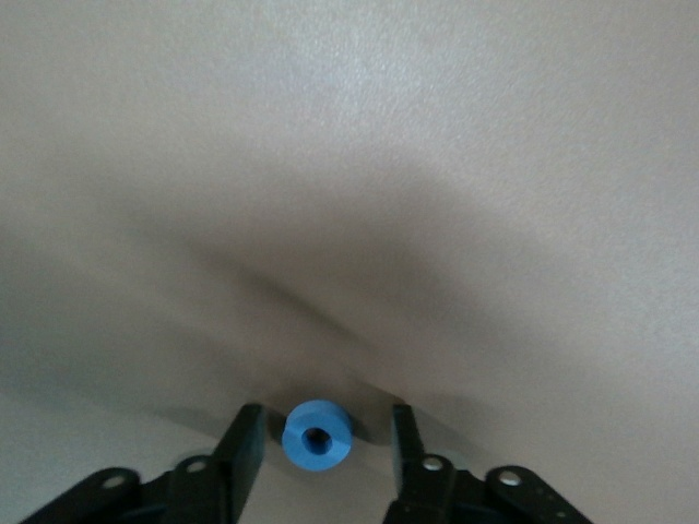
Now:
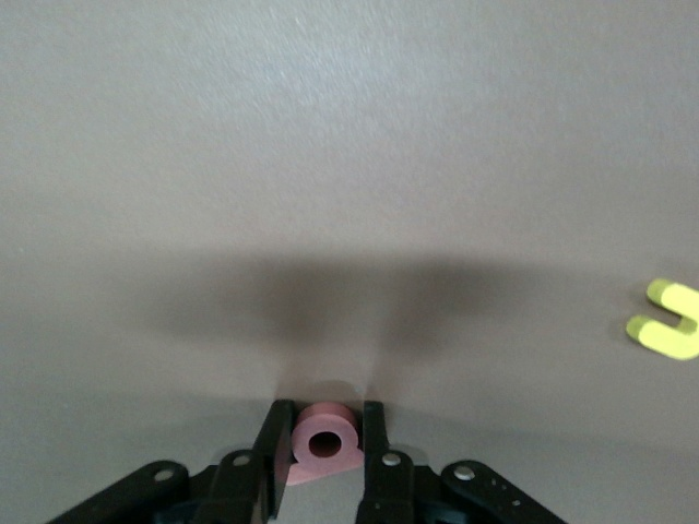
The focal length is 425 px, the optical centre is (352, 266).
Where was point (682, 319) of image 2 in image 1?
out of view
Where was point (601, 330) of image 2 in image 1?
out of view
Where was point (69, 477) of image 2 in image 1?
out of view
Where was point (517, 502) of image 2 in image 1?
on the gripper
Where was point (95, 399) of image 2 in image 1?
out of view
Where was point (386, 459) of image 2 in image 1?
on the gripper
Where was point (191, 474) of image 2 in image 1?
on the gripper
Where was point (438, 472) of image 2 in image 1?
on the gripper
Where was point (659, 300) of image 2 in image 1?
out of view
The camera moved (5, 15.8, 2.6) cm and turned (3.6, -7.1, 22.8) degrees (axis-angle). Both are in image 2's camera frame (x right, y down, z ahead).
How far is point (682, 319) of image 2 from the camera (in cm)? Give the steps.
In image 1: out of view, so can't triangulate
Estimated depth ≈ 14.2 cm
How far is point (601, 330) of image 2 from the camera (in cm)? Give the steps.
In image 1: out of view, so can't triangulate
Estimated depth ≈ 14.5 cm
